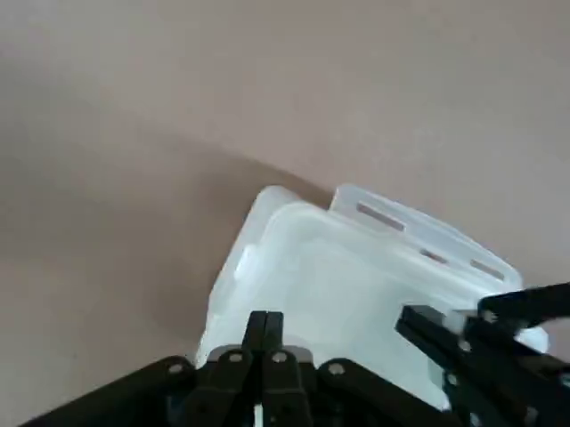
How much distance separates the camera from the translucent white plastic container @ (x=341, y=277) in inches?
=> roughly 7.7 inches
